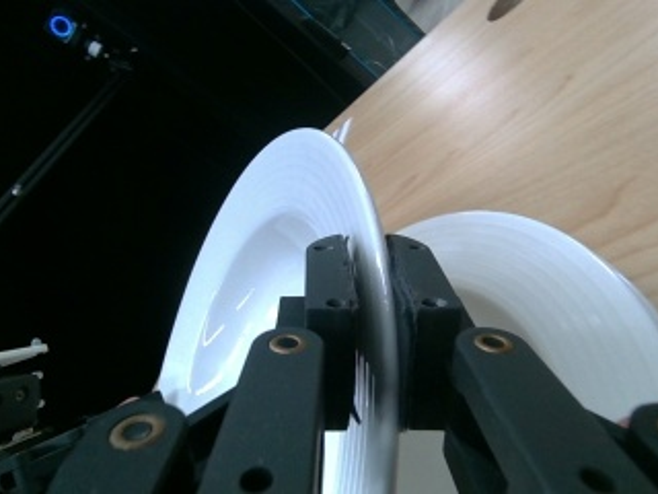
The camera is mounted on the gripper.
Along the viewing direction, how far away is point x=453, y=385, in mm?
Around 73 mm
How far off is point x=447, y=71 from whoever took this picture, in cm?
Around 39.2 cm
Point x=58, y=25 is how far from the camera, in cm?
Around 129.5 cm
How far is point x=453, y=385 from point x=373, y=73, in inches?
Around 66.9 in
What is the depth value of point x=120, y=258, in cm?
Around 127.3 cm
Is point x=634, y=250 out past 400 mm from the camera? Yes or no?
No
